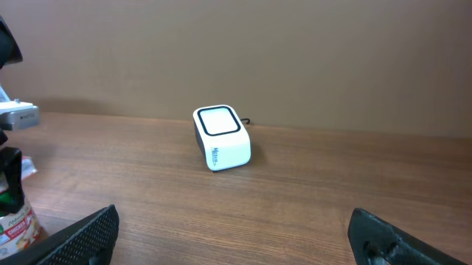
Which direction along the image's vertical axis must the gripper shift to point at the pack? Reply in plain English.
=> In the camera picture, the jaws need to travel toward the pack by going down.
How far apart sideways are the gripper tips and the white scanner, and in what direction? No need to be exact. Reply in plain English.
=> The lateral shift required before the jaws line up with the white scanner is 26 mm left.
How far past the fingertips, in the pointing direction, is the pack? No need to be exact. Reply in plain English.
=> Along where the gripper points, the separation between its tips and the pack is 138 mm.
Would moving the gripper 720 mm in its pointing direction leave it still before the white scanner? Return a boolean.
=> False
